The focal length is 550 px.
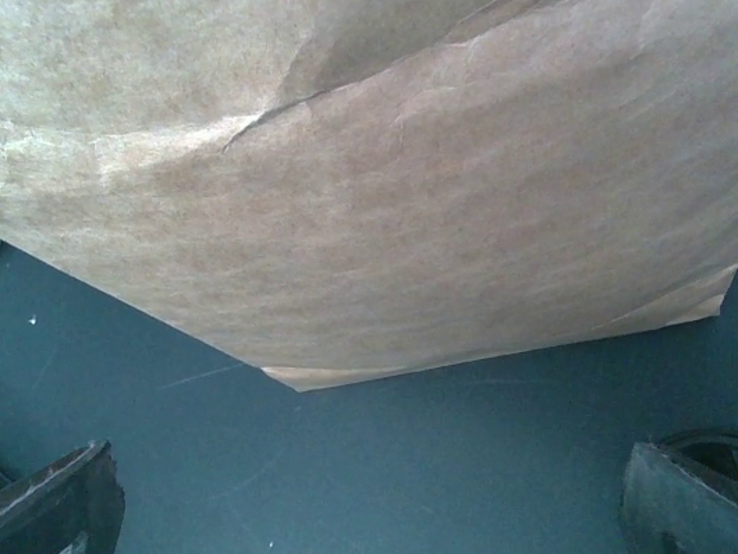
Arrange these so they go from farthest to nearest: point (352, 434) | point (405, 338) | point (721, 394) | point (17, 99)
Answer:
1. point (352, 434)
2. point (721, 394)
3. point (405, 338)
4. point (17, 99)

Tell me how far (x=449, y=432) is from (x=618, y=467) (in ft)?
0.306

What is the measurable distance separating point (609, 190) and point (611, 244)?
0.126ft

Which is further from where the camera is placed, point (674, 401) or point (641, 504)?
point (674, 401)

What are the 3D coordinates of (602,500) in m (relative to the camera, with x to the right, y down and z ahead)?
(0.123, 0.118, 0.287)

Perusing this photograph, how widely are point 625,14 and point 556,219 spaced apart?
0.071 m

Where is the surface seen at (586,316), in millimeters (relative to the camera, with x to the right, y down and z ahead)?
(106, 19, 267)

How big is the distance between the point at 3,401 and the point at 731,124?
1.753 ft

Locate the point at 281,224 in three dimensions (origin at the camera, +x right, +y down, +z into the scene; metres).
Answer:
(-0.025, -0.015, 0.156)

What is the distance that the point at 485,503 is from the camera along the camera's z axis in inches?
11.95

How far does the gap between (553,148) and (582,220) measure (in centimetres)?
4.4

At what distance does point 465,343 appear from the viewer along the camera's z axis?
27.7 centimetres

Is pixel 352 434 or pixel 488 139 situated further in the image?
pixel 352 434

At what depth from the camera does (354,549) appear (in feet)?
1.032

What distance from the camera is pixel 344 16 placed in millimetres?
99

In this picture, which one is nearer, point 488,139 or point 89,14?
point 89,14

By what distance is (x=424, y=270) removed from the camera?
0.193 m

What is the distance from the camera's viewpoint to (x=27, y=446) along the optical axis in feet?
1.393

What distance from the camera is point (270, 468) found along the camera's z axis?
35.2cm

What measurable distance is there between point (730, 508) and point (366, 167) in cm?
10.0

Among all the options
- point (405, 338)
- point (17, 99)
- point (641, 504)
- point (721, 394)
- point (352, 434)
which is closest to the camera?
point (641, 504)

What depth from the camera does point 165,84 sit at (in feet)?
0.355

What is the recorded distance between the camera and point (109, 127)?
0.118 m
